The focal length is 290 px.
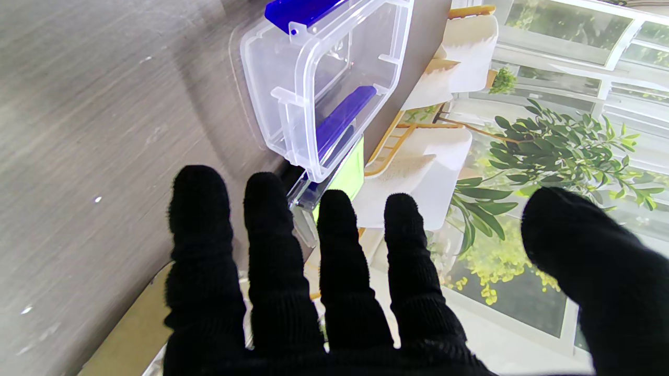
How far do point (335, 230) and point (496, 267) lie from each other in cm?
47.3

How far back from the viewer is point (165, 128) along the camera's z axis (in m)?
0.18

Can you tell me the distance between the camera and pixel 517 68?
83.2cm

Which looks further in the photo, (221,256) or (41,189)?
(41,189)

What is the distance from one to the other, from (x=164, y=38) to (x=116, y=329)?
0.21 meters

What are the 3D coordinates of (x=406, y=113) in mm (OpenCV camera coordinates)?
(177, -194, 766)

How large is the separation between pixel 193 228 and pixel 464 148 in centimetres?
66.9

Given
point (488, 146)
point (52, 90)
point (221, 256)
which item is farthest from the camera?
point (488, 146)

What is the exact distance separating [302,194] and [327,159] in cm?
5.5

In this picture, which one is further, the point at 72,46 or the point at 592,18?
the point at 592,18

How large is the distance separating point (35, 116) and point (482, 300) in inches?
21.28

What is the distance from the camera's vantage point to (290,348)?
0.237ft

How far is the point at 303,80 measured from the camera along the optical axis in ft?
0.61

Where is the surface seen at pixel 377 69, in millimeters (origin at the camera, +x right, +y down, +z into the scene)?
(47, -149, 368)

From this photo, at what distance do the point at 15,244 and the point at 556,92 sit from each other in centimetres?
99.6

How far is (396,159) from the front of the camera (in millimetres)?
665

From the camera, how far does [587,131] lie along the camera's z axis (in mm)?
657

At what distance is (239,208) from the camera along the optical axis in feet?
0.98

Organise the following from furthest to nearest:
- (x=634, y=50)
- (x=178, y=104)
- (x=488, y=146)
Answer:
1. (x=634, y=50)
2. (x=488, y=146)
3. (x=178, y=104)

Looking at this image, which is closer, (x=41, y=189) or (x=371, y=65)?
(x=41, y=189)

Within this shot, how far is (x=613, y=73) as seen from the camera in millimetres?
778

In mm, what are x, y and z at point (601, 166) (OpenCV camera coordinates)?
(544, -38, 589)

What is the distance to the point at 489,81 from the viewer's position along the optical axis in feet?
2.67
